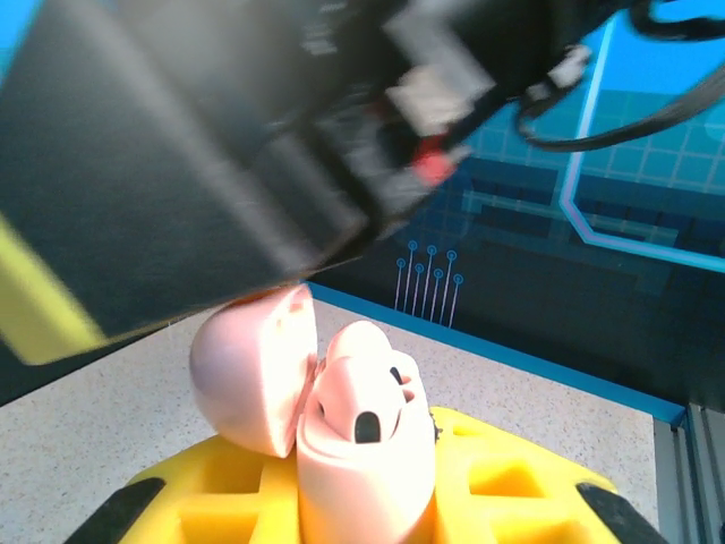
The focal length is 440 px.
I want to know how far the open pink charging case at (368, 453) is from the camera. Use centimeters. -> 5.8 centimetres
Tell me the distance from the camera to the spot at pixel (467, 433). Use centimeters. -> 7.6 centimetres
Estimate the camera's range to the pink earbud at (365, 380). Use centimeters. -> 6.1 centimetres
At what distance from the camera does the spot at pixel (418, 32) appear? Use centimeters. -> 6.3 centimetres
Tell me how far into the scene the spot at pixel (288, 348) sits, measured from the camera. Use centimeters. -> 7.3 centimetres
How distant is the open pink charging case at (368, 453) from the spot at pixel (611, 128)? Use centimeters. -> 64.9 centimetres
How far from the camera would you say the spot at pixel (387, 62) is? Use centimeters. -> 6.8 centimetres
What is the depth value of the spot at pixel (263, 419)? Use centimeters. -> 6.2 centimetres
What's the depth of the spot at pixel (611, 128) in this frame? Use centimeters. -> 57.7 centimetres
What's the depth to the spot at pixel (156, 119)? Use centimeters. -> 6.6 centimetres
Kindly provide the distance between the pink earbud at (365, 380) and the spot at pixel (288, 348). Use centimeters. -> 1.8 centimetres
